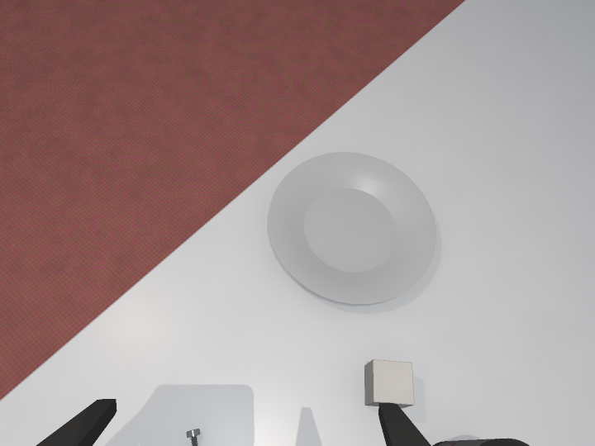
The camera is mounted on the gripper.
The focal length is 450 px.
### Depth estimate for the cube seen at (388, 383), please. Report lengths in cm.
Approximately 39.0 centimetres.

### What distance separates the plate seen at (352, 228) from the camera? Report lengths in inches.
Roughly 19.3 inches from the viewpoint.

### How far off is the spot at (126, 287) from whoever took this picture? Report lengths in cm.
Depth: 108.2 centimetres.

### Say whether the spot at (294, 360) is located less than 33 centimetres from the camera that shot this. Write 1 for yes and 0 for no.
0

